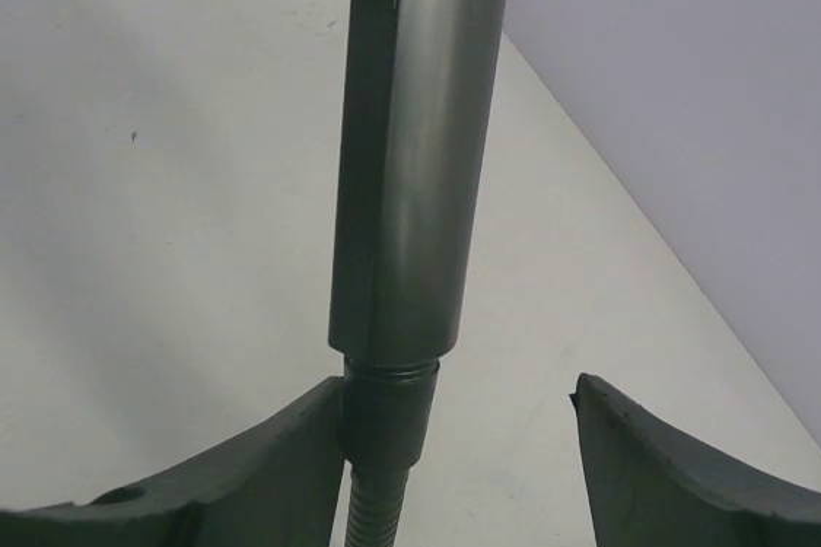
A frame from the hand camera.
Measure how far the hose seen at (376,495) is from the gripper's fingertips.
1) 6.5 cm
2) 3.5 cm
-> 2
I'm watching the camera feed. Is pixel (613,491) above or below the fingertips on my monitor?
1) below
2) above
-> 1
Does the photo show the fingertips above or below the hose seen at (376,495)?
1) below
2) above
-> 2
